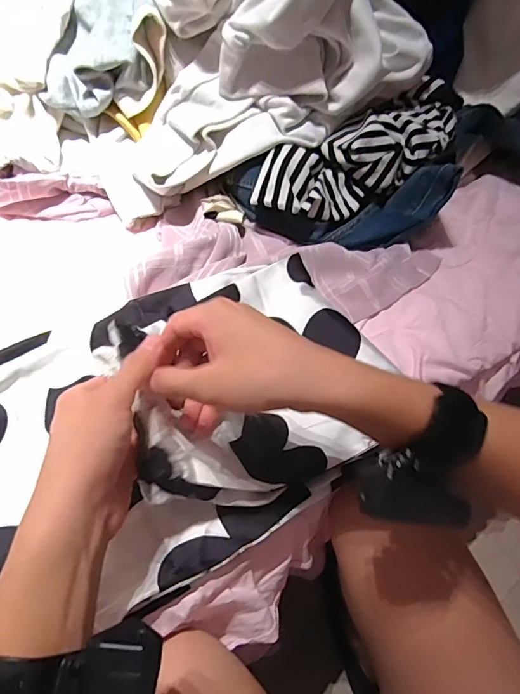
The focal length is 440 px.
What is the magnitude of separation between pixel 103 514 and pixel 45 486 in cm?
3.6

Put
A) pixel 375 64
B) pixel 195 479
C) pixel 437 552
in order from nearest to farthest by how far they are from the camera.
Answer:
pixel 195 479 < pixel 437 552 < pixel 375 64

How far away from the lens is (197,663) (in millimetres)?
317

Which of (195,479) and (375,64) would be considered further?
(375,64)

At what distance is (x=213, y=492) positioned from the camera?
343mm

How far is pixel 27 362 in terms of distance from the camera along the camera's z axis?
428mm

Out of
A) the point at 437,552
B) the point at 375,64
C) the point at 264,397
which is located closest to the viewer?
the point at 264,397

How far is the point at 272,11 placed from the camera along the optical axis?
1.677 ft

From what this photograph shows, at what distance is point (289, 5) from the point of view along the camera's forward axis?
1.639 ft

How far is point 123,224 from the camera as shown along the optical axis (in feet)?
1.94

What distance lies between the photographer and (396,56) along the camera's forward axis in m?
0.60

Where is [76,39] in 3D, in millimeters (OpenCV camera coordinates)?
(-265, -444, 632)

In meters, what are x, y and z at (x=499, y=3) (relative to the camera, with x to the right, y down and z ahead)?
(0.349, -0.501, 0.640)

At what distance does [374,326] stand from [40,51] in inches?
23.12

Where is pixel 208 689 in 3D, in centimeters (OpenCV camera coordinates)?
(-3.6, 24.0, 30.8)

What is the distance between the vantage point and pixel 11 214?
587 mm

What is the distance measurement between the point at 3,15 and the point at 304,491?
776 mm

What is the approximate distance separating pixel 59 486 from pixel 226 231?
388mm

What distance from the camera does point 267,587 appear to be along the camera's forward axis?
38.4cm

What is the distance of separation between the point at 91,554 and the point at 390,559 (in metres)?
0.25

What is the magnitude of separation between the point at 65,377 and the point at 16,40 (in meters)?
0.51

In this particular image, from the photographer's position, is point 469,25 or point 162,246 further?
point 469,25

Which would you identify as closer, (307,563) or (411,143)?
(307,563)
